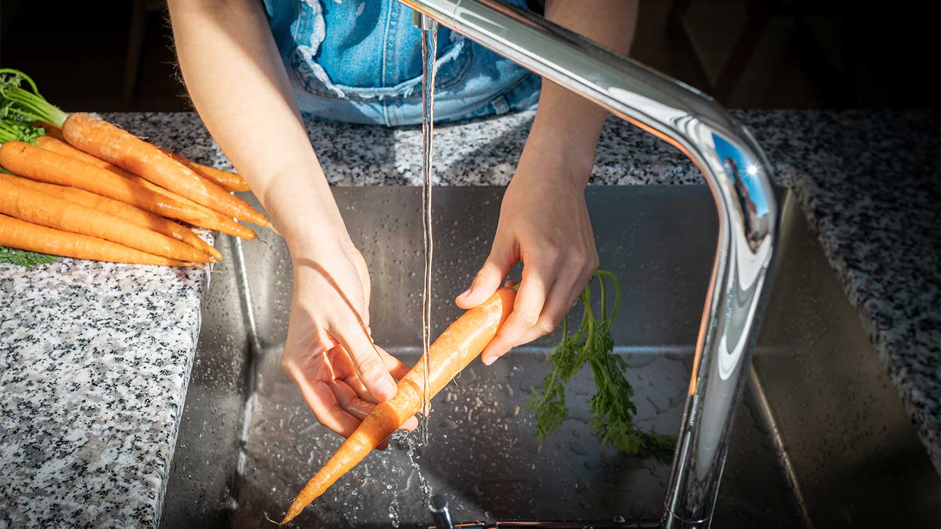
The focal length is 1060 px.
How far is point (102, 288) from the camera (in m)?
0.702
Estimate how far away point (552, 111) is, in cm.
71.9
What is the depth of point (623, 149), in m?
0.805
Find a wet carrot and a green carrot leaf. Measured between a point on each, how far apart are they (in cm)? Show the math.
Wet carrot: pixel (410, 391), depth ~ 68.6 cm
Green carrot leaf: pixel (605, 376), depth ~ 70.7 cm
Gap across the image ~ 12.9 cm
Depth gap = 70.7 - 68.6 = 2.1 cm
Total distance = sqrt(gap across the image**2 + depth gap**2) = sqrt(12.9**2 + 2.1**2) = 13.1 cm
